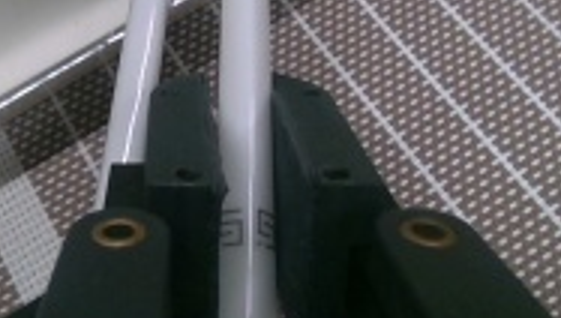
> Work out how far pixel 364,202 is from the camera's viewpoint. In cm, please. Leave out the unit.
7.7
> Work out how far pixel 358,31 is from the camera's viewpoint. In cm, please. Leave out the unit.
13.4
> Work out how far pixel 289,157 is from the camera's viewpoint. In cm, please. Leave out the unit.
8.6
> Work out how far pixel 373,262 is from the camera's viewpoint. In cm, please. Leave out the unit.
7.3
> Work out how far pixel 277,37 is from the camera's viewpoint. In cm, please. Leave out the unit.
13.4
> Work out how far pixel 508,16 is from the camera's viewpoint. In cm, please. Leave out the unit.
13.6
